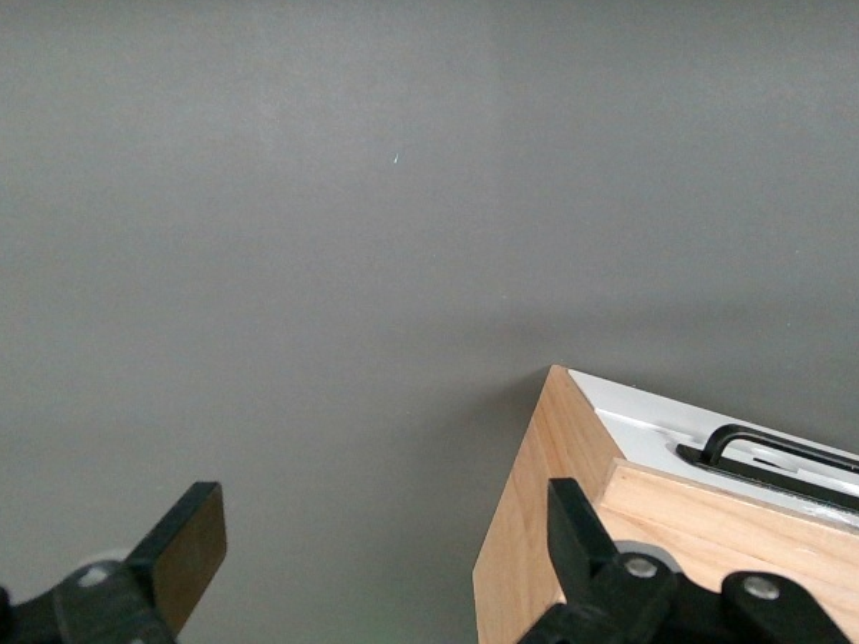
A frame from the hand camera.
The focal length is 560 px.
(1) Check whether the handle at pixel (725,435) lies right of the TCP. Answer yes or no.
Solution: Yes
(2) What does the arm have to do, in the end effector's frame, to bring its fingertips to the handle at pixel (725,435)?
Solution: 22.9 cm to the right, 5.2 cm down and 23.1 cm forward
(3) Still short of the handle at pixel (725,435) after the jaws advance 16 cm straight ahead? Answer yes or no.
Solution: Yes
